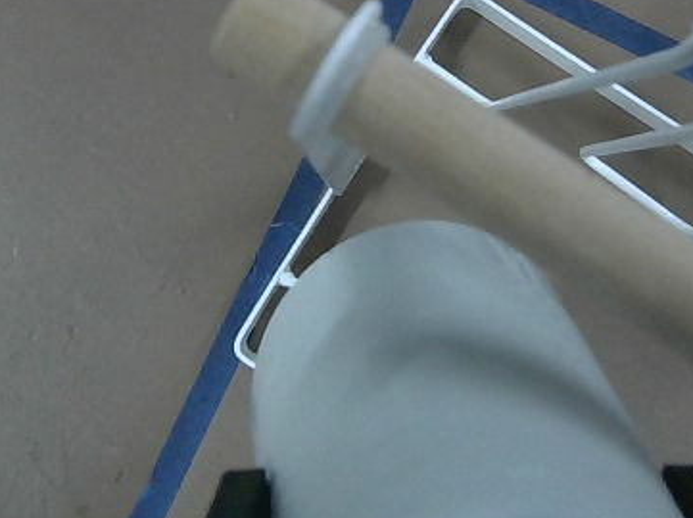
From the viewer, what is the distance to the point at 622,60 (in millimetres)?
275

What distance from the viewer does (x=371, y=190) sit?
0.279m

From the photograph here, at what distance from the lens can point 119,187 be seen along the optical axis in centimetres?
28.3

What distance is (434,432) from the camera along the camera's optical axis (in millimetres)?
132

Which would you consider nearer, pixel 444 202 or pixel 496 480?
pixel 496 480

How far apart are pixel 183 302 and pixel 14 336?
0.173 ft

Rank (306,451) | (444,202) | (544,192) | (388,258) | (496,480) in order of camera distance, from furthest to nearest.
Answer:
1. (444,202)
2. (388,258)
3. (306,451)
4. (496,480)
5. (544,192)

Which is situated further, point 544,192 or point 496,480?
point 496,480

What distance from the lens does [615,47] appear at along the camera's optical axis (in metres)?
0.275

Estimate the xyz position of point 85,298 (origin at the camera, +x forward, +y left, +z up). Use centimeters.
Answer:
(28.4, 8.1, -1.2)

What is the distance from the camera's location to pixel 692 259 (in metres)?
0.097

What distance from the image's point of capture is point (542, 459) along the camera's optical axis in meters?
0.125

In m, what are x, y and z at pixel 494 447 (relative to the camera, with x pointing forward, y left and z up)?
(0.127, -0.021, -0.026)

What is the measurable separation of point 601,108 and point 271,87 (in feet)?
0.342

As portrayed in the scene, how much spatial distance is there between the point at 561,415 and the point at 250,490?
0.168 ft

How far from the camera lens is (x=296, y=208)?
0.920 ft

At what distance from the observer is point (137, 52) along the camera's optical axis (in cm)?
28.1

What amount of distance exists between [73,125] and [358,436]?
182 mm

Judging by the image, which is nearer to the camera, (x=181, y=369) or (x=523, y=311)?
(x=523, y=311)

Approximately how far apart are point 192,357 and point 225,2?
4.40 inches

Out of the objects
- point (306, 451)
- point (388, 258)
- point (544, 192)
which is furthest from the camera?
point (388, 258)

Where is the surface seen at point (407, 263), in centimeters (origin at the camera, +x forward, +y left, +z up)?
(16.6, -1.1, -0.1)

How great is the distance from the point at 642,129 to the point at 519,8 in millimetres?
55
